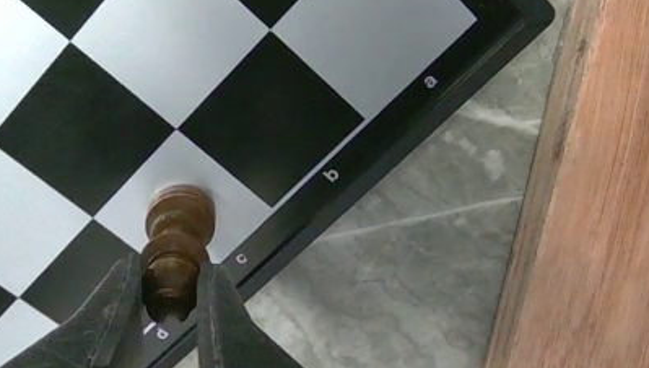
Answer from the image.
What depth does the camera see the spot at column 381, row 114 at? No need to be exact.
17 cm
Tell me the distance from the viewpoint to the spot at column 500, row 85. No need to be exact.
19 cm
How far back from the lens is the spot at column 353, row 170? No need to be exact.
18 cm
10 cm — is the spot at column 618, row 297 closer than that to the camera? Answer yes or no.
no
